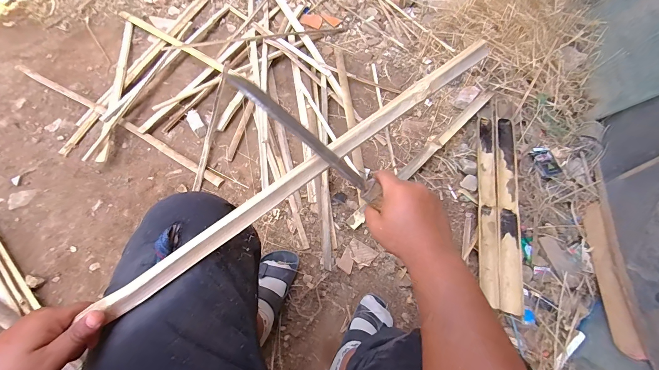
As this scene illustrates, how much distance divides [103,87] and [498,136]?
1.439m

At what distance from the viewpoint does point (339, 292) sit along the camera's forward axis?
2.551 feet

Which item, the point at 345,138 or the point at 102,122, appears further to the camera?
the point at 102,122

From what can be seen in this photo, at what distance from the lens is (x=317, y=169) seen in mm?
377

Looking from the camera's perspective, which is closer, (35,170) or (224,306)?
(224,306)

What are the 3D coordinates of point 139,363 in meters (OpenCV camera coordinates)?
(-0.218, 0.205, 0.335)

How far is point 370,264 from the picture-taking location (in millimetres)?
809

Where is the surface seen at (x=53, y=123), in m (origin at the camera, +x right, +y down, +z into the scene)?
(-0.926, -0.206, 0.977)

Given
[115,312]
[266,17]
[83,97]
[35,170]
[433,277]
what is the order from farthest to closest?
1. [266,17]
2. [83,97]
3. [35,170]
4. [115,312]
5. [433,277]

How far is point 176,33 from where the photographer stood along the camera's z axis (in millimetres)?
1236

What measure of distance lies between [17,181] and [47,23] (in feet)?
2.810

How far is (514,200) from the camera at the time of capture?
88.4 centimetres

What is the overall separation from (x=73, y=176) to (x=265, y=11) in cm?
99.9

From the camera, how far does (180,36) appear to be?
4.012ft

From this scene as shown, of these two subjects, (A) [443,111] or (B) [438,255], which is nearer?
(B) [438,255]

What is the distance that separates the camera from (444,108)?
1.135 metres

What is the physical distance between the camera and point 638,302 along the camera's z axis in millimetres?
655

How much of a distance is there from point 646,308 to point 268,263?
868mm

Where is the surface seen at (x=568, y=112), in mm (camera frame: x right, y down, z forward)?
(880, -267, 1072)

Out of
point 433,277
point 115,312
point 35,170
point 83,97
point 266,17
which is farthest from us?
point 266,17

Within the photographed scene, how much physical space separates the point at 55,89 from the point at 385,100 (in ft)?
3.956

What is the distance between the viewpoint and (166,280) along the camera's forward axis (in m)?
0.346

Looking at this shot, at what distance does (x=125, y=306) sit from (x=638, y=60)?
167.9 cm
